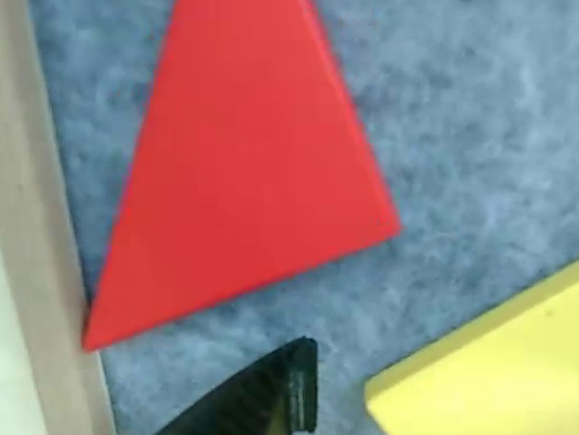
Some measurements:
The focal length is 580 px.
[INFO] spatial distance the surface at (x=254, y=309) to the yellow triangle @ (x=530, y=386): 6 centimetres.
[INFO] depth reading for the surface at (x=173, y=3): 10 centimetres.
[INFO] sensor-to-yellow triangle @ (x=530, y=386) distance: 11 centimetres.
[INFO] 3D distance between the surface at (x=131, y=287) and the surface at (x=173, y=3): 5 centimetres.
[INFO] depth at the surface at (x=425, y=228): 11 centimetres.
